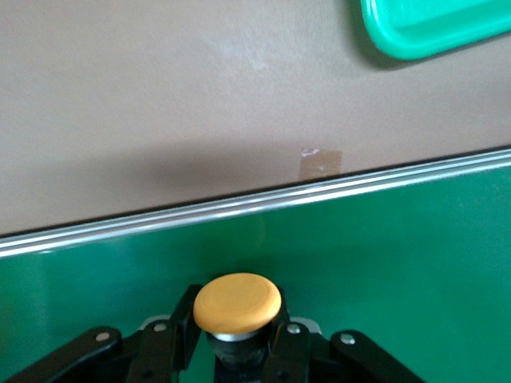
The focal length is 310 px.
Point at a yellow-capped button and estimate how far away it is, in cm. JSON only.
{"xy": [236, 303], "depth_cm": 13.0}
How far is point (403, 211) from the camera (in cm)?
15.8
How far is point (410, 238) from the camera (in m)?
0.162
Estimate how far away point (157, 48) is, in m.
0.194
